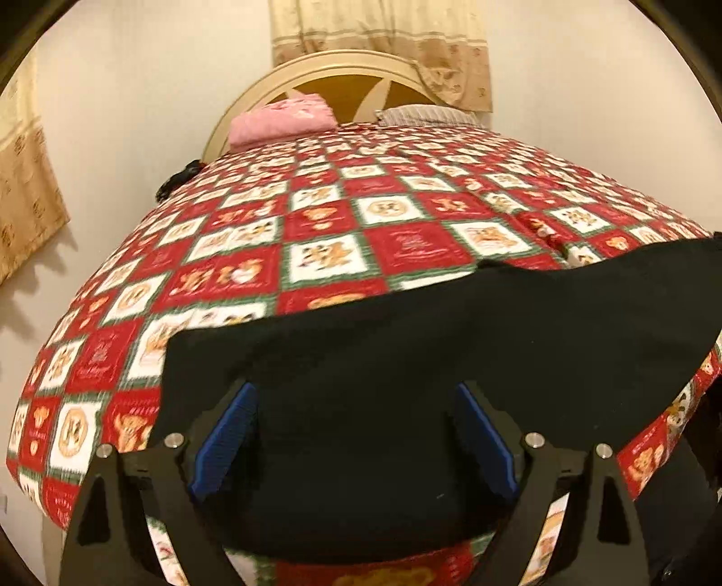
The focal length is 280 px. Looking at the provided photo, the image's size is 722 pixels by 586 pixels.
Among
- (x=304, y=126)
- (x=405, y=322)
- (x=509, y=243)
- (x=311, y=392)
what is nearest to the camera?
(x=311, y=392)

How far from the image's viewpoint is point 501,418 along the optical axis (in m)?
0.08

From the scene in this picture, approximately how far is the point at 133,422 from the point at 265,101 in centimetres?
184.8

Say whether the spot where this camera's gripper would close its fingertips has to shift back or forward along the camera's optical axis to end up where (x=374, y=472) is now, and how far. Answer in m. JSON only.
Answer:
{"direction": "back", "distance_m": 0.024}

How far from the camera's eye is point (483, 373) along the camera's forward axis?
0.458 feet

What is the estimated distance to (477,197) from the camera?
37.0 cm

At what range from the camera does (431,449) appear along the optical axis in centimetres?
11.1

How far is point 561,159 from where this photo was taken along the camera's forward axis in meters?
0.70

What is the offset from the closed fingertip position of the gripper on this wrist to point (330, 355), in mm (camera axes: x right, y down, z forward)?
(-13, -7, 25)

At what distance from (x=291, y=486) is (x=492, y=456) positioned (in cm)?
8.4

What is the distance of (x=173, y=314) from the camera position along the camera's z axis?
0.23 m

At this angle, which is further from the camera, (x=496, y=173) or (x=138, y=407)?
(x=496, y=173)

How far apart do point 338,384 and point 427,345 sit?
55 millimetres

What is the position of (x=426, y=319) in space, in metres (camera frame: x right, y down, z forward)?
(0.045, 0.008, 0.166)

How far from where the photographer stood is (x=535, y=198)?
0.35 m

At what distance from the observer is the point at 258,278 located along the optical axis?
261 mm

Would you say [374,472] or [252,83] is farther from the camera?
[252,83]

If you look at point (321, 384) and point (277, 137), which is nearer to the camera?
point (321, 384)

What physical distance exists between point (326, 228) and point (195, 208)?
0.37 meters

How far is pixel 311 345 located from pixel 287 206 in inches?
12.06

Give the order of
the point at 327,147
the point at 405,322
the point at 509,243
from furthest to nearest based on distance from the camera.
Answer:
the point at 327,147 > the point at 509,243 > the point at 405,322

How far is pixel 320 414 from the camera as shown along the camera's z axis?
12.8 cm

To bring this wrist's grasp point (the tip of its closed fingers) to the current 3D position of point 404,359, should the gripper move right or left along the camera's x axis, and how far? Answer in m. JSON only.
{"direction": "right", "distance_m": 0.029}

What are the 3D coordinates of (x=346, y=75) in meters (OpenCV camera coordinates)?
(-0.036, -1.452, 1.271)

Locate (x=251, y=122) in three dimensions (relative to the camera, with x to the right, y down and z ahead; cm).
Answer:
(-52.2, -95.8, 112.1)

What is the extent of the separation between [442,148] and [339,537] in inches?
34.44

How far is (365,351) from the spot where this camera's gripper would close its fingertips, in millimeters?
26
